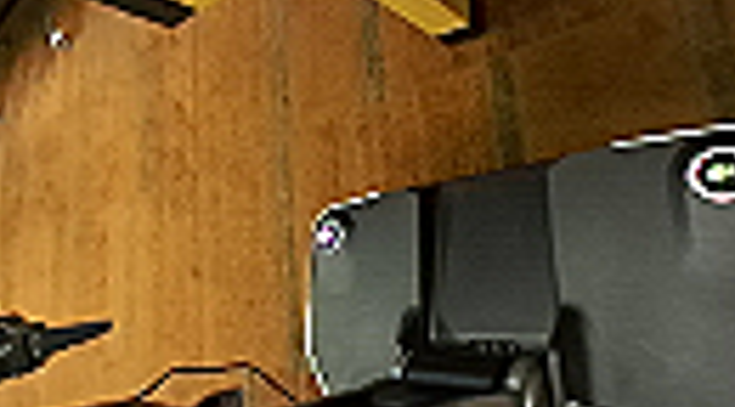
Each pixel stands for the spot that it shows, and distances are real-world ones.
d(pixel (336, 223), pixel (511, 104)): 41.9 cm
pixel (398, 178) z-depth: 114.6 cm
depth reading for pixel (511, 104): 100.4 cm
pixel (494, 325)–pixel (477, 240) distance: 11.9 cm
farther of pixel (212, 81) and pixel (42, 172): pixel (42, 172)
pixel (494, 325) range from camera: 70.5 cm
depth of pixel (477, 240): 74.8 cm
